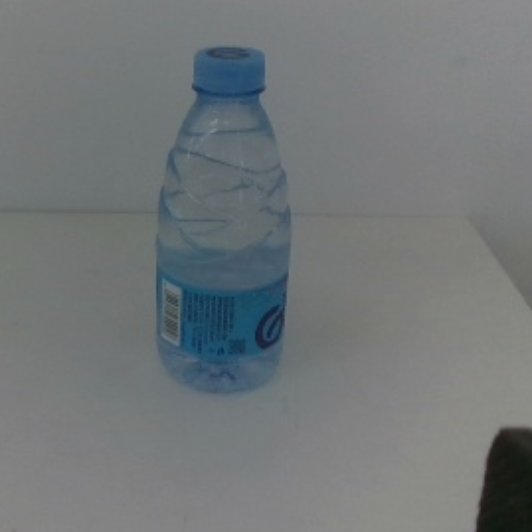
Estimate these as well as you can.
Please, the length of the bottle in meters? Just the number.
0.17
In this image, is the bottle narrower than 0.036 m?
no
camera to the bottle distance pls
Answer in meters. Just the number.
0.41
